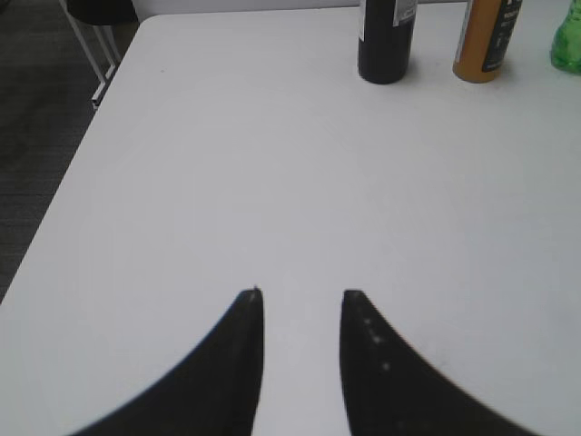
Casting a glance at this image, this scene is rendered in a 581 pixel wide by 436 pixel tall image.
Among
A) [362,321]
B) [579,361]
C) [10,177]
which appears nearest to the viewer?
[362,321]

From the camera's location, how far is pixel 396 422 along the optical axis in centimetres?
6.4

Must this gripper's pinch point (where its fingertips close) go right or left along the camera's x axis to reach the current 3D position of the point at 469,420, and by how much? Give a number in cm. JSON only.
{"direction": "right", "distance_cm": 2.3}

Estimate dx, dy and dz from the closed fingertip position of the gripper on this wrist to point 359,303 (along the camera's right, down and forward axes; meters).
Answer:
(0.014, -0.011, -0.011)

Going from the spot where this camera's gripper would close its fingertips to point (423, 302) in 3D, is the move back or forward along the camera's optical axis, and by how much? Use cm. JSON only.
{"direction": "forward", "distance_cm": 22.4}

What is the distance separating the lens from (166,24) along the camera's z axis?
644 mm

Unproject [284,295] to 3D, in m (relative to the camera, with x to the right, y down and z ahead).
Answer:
(-0.005, 0.074, 0.356)

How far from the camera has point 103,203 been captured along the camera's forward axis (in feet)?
1.419

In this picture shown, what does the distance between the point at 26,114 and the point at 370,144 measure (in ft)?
5.459

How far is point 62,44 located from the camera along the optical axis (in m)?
2.005

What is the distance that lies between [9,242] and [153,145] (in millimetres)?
1089

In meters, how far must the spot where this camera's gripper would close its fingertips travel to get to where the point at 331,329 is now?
0.225

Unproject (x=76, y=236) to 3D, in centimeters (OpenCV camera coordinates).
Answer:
(-19.4, 3.1, 40.9)

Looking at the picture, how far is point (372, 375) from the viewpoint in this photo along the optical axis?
81 millimetres

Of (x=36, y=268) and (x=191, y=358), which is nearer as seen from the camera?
(x=191, y=358)

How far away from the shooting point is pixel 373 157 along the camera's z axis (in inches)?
17.63

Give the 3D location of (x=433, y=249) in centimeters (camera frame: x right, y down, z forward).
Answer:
(11.9, 3.9, 37.3)

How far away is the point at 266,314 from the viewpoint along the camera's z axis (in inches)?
13.62

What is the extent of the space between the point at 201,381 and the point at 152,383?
0.276 m

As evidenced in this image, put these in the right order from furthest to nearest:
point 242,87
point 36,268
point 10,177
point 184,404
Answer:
point 10,177 > point 242,87 > point 36,268 > point 184,404

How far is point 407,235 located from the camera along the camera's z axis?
1.259ft

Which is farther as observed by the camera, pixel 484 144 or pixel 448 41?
pixel 448 41

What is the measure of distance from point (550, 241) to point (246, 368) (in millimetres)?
358

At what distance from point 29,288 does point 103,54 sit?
5.111ft

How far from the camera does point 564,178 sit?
41.4cm

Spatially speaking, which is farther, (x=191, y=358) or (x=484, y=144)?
(x=484, y=144)

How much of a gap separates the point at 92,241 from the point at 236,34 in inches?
13.92
